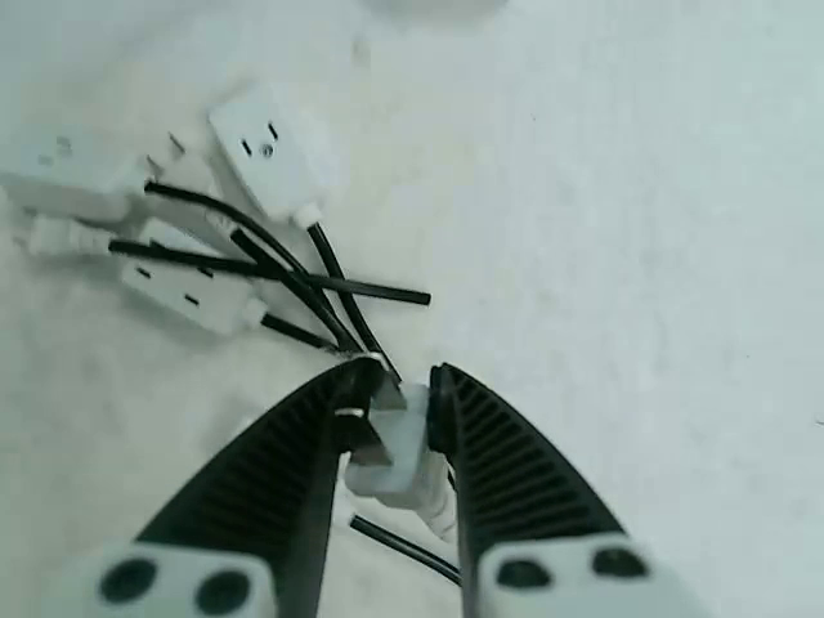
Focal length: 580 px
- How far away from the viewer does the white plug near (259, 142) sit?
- Estimated at 21.9 centimeters.
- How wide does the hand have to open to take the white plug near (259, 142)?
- 2.6 centimeters wide.
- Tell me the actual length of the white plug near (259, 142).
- I'd say 5.4 centimeters.
